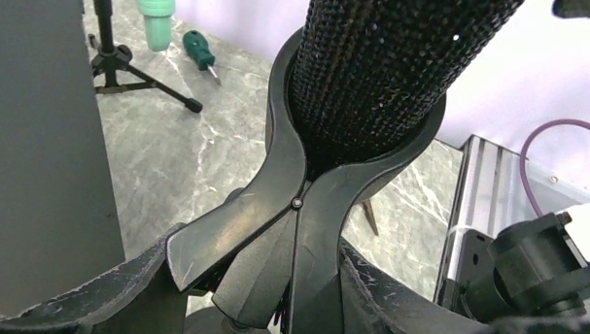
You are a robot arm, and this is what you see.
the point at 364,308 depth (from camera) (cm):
8.0
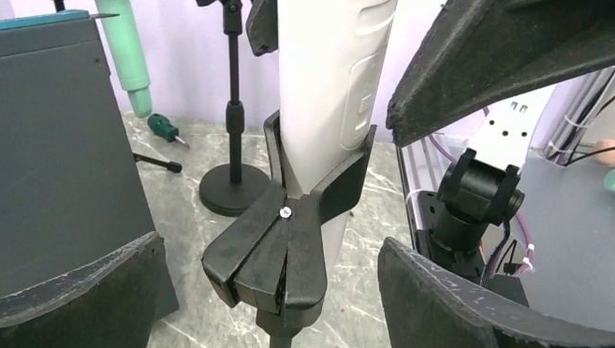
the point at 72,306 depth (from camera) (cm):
8.1
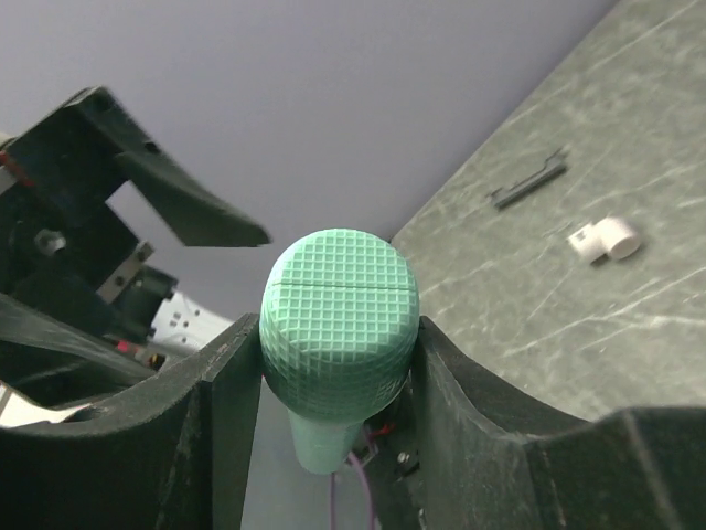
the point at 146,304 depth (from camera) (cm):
55.2
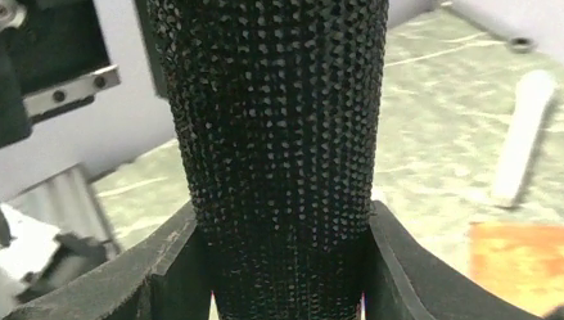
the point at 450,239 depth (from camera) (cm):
66.6
